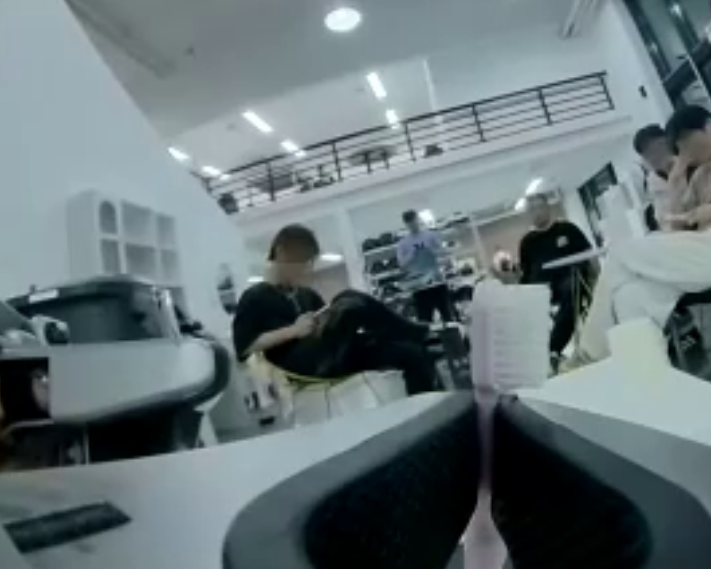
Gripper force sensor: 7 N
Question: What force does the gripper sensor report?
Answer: 7 N

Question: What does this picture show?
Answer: A tilted view from behind a dark gripper holding a thin pinkish object with pale bristles, in a bright room where several people sit or stand below a railed balcony.

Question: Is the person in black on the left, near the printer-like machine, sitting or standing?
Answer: That person is sitting with one leg raised.

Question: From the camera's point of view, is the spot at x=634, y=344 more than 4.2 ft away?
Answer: No.

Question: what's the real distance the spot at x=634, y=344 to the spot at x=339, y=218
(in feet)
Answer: approx 19.7 ft

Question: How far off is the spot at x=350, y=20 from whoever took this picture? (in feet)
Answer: 17.3 ft from the camera.

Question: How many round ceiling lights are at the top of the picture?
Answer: There is one round ceiling light at the top.

